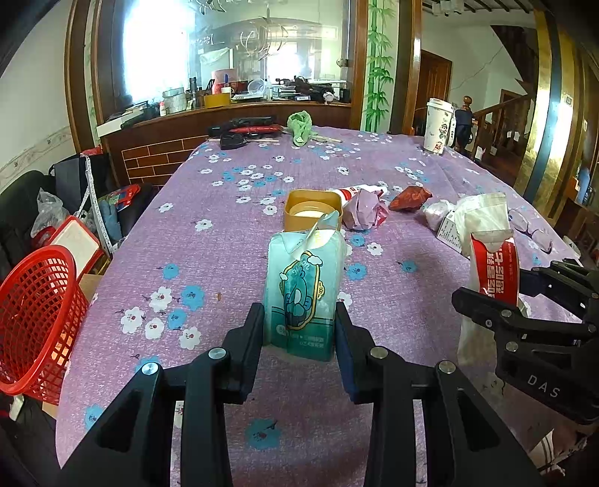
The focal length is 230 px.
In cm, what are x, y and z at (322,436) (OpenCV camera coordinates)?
(1.5, 11.5, 10.6)

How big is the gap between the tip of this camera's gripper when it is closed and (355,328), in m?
0.045

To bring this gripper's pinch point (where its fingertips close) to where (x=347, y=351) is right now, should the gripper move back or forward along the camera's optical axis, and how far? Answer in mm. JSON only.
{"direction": "back", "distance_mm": 49}

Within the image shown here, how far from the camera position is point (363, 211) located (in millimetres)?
236

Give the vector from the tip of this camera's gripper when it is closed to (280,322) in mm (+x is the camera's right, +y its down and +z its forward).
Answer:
(-8, 1, -23)

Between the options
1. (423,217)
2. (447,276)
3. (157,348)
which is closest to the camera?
(157,348)

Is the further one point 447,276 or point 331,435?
point 447,276

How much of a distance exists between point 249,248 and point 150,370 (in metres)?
0.180

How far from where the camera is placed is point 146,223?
26.6 centimetres

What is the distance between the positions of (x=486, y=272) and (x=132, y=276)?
0.311m

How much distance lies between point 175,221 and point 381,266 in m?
0.254

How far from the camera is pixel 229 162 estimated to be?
438 mm

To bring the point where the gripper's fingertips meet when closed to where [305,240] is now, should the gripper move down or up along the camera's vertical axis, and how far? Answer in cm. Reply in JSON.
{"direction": "up", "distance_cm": 4.0}

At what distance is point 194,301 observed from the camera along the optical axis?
7.12 inches

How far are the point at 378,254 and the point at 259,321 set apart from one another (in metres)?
0.168

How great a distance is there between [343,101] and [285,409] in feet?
3.278

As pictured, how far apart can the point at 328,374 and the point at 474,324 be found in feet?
0.353

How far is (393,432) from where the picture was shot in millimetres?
42

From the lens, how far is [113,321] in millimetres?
150

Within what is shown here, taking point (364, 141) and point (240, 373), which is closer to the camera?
point (240, 373)

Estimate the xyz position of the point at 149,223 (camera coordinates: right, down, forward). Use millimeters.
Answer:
(-202, -35, 266)

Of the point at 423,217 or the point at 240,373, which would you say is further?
the point at 423,217

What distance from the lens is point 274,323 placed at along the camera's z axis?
10.8 cm

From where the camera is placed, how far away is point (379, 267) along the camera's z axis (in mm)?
220

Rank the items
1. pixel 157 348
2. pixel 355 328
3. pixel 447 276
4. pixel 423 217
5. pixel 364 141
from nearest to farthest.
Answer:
pixel 355 328
pixel 157 348
pixel 447 276
pixel 423 217
pixel 364 141

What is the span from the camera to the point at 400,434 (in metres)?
0.041

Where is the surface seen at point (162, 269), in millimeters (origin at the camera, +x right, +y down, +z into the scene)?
(-138, 20, 206)
